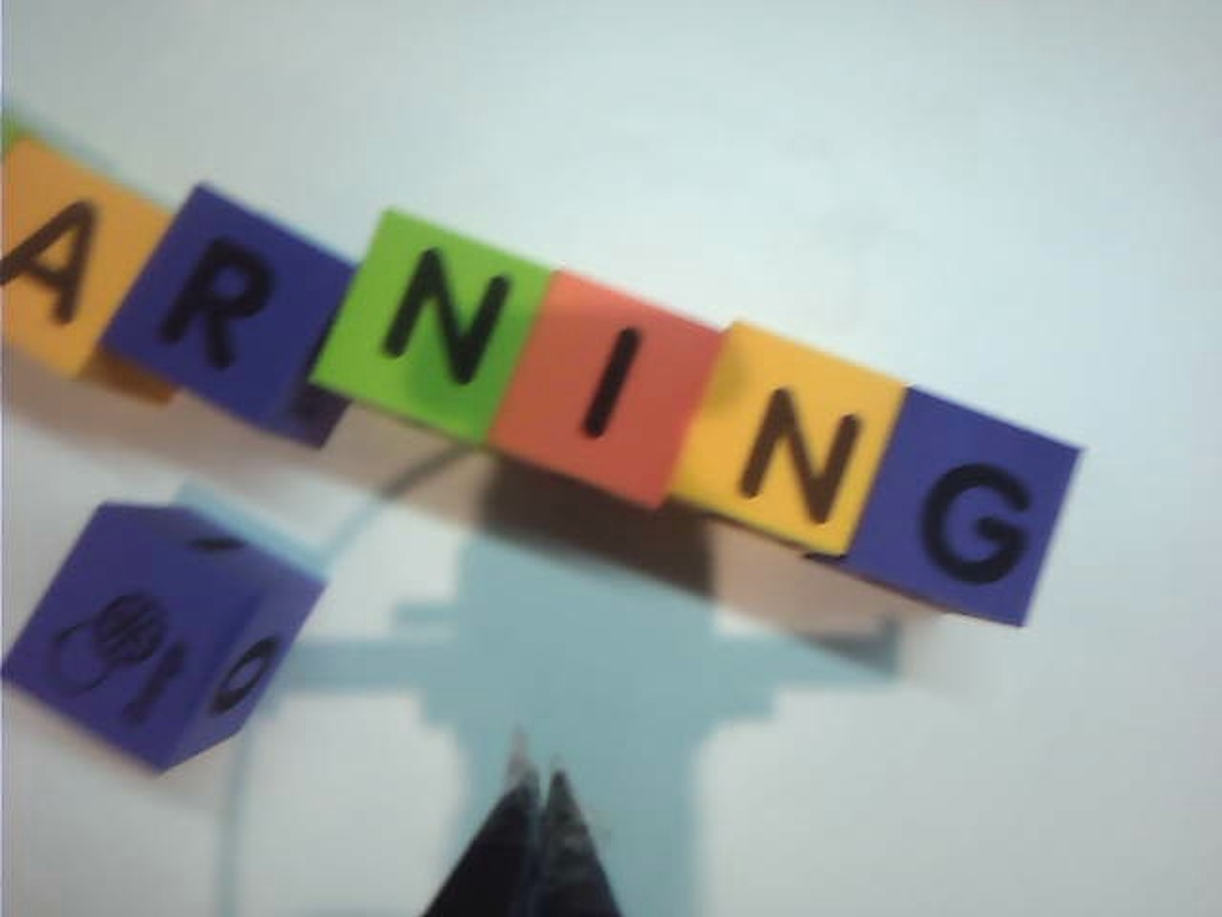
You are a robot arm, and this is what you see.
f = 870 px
> How wide does the block at (159, 635) measure, in centimeters?
6.7
